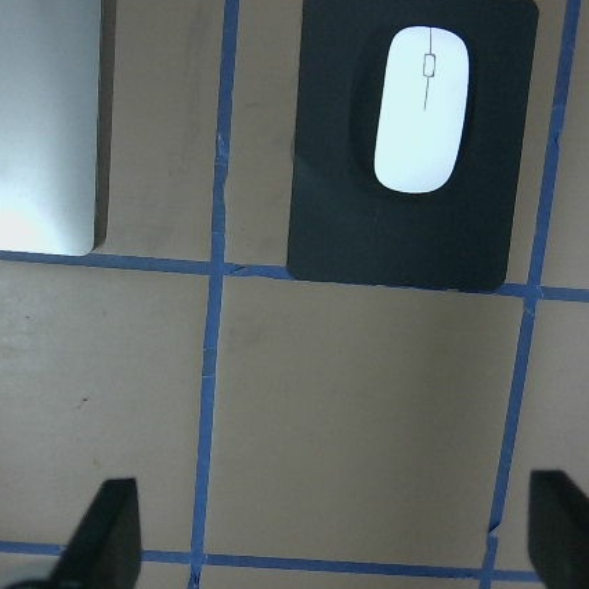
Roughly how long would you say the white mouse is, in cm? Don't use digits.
Eleven centimetres
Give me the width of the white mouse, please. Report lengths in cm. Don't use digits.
Six centimetres
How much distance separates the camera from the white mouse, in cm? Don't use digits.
Forty-three centimetres
